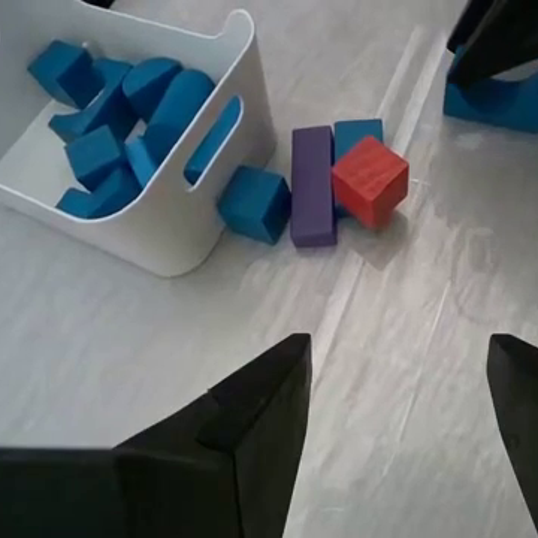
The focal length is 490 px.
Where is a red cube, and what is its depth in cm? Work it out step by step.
Location: (369, 172)
Edge pixels: (348, 211), (393, 151)
Span in pixels = √((393 - 348)² + (211 - 151)²) = 75 px
Real span ≈ 3.9 cm
Distance = focal length × real span / span in pixels = 490 × 3.9 / 75 = 25.5 cm
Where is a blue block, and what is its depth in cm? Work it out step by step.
Location: (256, 196)
Edge pixels: (225, 193), (289, 214)
Span in pixels = √((289 - 225)² + (214 - 193)²) = 67 px
Real span ≈ 3.8 cm
Distance = focal length × real span / span in pixels = 490 × 3.8 / 67 = 27.8 cm
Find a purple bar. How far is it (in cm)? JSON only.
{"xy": [313, 199], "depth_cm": 27.8}
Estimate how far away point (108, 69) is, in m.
0.32
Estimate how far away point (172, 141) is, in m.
0.28
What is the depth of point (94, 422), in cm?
25.9
